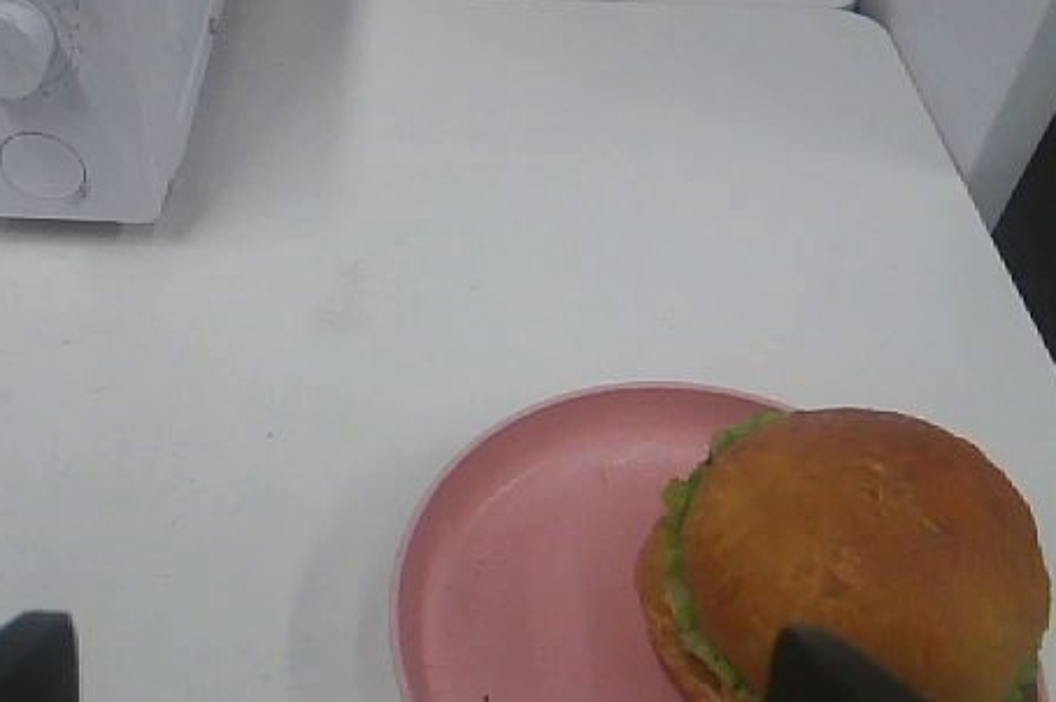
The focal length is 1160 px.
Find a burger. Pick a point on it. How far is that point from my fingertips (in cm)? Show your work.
Where the fingertips would meet: pixel (435, 701), depth: about 12.0 cm
Burger: pixel (852, 568), depth: about 31.3 cm
Ahead = object depth - fingertip depth = 31.3 - 12.0 = 19.3 cm
Right of the fingertips: about 11.2 cm
Down from the fingertips: about 1.4 cm
Distance = sqrt(ahead^2 + right^2 + down^2) = sqrt(19.3^2 + 11.2^2 + 1.4^2) = 22.4 cm
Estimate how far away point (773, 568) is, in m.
0.322
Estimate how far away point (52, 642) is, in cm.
10.7
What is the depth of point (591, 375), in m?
0.484
